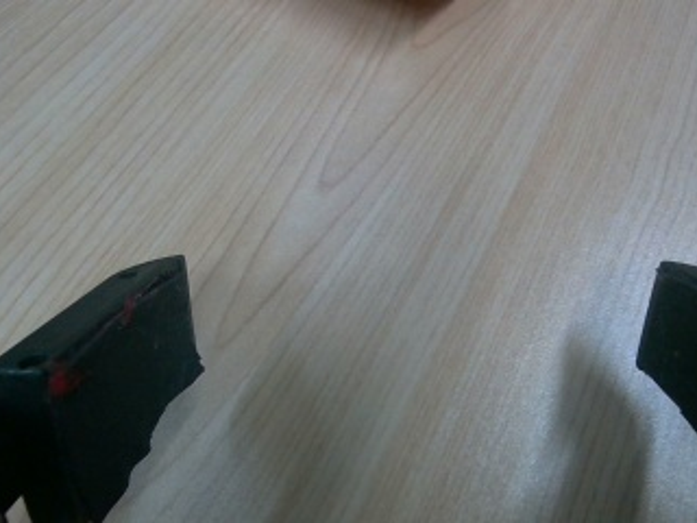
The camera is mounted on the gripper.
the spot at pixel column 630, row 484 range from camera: 9.2 centimetres
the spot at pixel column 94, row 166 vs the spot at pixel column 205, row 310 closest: the spot at pixel column 205, row 310
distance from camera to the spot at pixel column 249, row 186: 13.6 centimetres
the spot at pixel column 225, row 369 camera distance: 11.3 centimetres
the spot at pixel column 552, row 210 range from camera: 12.1 centimetres
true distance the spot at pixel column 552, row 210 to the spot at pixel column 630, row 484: 6.5 centimetres
